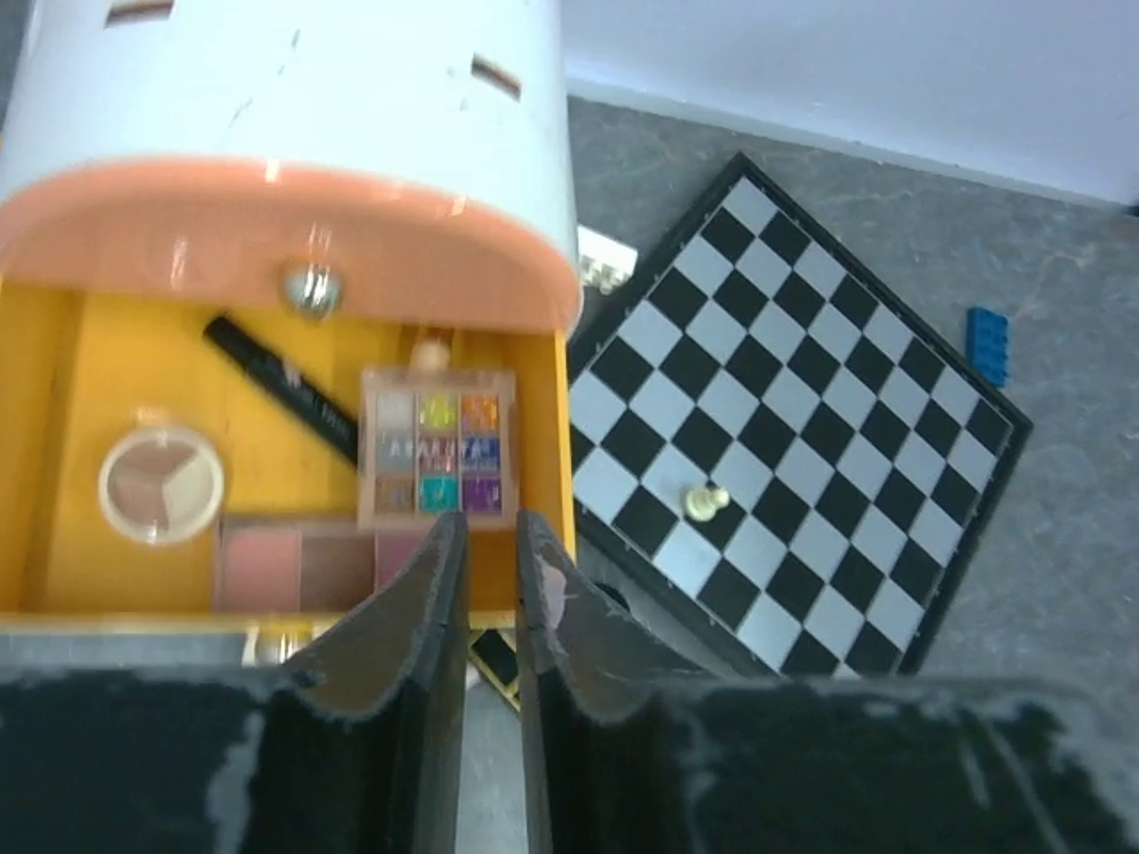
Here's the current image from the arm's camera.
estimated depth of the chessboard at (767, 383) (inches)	21.0
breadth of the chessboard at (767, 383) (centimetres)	31.4
